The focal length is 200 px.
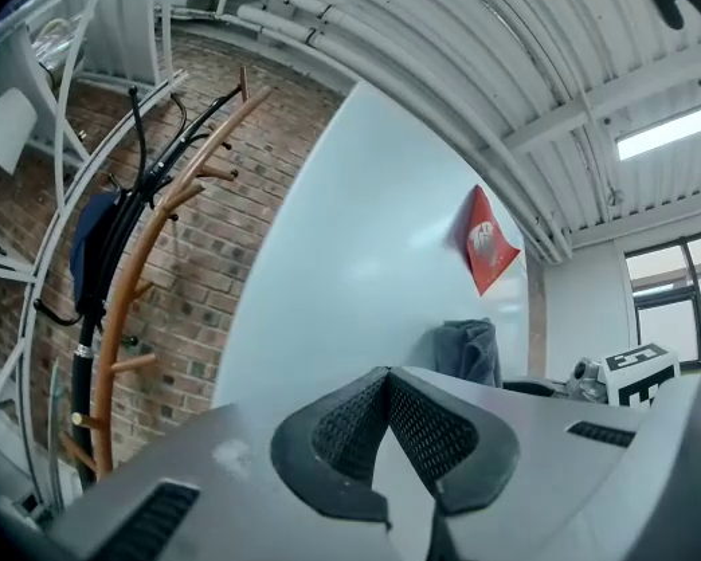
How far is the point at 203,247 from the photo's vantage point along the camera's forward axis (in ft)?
2.08

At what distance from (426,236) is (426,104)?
4.130ft

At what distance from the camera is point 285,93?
2.747 ft

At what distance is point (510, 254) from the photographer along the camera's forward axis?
274 mm

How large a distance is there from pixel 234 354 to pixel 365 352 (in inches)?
3.75

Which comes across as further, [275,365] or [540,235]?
[540,235]

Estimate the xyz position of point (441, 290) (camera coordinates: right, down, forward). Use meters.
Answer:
(0.099, 0.012, 0.209)

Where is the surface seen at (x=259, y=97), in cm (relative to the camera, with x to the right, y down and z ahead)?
(-24.8, -45.4, 39.6)

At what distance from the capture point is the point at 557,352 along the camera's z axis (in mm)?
1684

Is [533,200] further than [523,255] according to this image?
Yes

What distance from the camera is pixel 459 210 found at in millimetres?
252

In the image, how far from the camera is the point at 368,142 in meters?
0.20

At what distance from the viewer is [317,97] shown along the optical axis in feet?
3.01

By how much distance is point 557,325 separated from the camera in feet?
5.81

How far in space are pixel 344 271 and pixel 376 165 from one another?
0.404 feet

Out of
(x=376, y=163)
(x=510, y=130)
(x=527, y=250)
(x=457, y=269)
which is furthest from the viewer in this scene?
(x=527, y=250)

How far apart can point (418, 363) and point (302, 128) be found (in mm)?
1102

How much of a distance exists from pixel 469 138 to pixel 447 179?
65.47 inches

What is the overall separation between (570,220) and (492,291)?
2854mm

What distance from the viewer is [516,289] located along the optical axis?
31.9 cm

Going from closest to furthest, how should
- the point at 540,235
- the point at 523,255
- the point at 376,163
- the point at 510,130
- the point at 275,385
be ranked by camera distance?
1. the point at 275,385
2. the point at 376,163
3. the point at 523,255
4. the point at 510,130
5. the point at 540,235

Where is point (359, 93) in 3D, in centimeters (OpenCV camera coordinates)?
(0.2, -24.2, 20.7)

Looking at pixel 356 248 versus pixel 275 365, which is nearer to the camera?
pixel 275 365
